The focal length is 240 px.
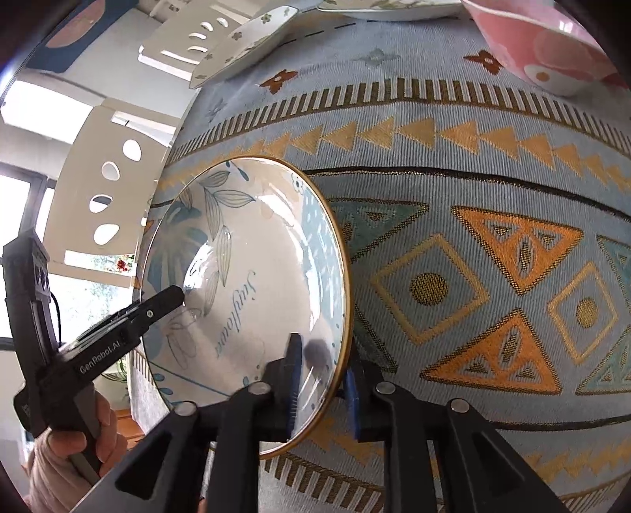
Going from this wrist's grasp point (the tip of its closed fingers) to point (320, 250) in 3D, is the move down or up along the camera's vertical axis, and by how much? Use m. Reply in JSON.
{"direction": "up", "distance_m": 0.053}

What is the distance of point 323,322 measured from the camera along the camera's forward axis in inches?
5.09

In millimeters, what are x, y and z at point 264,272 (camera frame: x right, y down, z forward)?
(-34, -4, 155)

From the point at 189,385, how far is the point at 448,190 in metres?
0.226

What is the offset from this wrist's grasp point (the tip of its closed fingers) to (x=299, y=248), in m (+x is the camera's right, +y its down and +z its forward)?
(-0.012, -0.055, 0.014)

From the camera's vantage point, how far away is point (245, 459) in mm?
51

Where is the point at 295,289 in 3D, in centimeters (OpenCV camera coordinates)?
(-1.3, 0.6, 14.3)

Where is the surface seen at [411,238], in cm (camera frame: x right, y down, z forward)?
(4.9, -2.2, 12.0)

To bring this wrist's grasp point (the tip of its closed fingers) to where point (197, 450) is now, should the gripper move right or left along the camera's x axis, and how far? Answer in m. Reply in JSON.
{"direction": "left", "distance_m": 0.040}

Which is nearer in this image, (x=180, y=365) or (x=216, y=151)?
(x=180, y=365)

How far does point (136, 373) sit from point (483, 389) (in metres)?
0.376

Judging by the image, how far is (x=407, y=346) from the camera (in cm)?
11.4

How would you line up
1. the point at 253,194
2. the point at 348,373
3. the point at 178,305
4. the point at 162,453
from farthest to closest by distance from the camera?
the point at 178,305 > the point at 253,194 > the point at 348,373 > the point at 162,453

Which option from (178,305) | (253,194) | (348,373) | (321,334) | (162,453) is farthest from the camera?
(178,305)

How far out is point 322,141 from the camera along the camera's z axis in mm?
152

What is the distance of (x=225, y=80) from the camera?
24.7 centimetres

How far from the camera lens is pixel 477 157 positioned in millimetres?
105

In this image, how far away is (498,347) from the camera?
0.092 metres

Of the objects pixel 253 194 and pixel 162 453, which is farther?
pixel 253 194

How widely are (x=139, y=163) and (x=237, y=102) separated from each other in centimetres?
31.3

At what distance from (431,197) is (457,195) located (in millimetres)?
15

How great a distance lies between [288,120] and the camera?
0.170 meters

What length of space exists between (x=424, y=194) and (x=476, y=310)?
67 millimetres

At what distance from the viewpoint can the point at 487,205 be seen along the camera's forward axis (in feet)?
0.334

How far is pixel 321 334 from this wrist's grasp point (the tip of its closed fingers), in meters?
0.008

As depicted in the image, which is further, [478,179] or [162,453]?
[478,179]

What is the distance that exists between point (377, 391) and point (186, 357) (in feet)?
0.534
